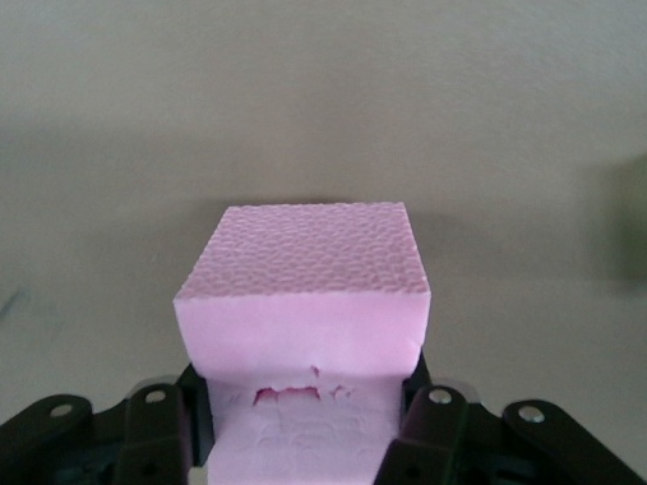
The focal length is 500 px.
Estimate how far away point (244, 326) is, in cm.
11.4
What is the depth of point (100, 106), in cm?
19.2
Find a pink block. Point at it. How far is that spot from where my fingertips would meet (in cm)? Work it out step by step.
Where the fingertips would meet: pixel (313, 371), depth ~ 16.4 cm
Pink block: pixel (303, 303), depth ~ 11.3 cm
Ahead = object depth - fingertip depth = 11.3 - 16.4 = -5.1 cm
Right of the fingertips ~ 0.1 cm
Down from the fingertips ~ -3.5 cm
Straight-line distance = sqrt(ahead**2 + right**2 + down**2) = sqrt((-5.1)**2 + 0.1**2 + (-3.5)**2) = 6.2 cm
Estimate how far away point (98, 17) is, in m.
0.186
